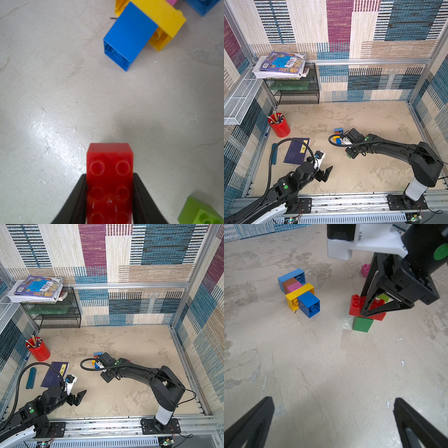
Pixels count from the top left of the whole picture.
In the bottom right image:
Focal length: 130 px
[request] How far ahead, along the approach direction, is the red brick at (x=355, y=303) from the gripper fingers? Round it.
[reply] Approximately 16 centimeters.
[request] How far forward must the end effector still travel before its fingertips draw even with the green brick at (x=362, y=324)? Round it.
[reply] About 16 centimeters along the axis.
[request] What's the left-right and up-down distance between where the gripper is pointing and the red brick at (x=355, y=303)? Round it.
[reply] Translate 4 centimeters to the right and 3 centimeters up.
